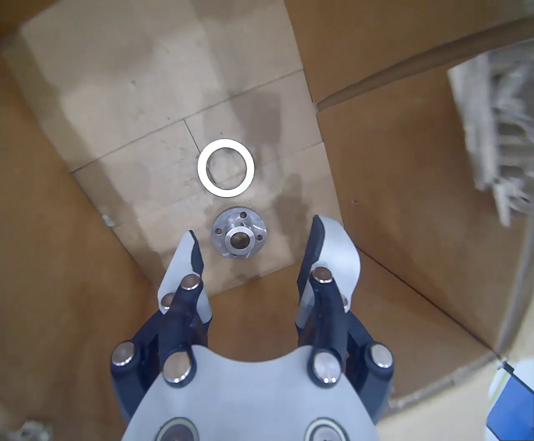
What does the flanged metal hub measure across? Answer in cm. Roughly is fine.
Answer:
5 cm.
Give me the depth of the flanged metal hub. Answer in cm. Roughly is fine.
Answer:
20 cm.
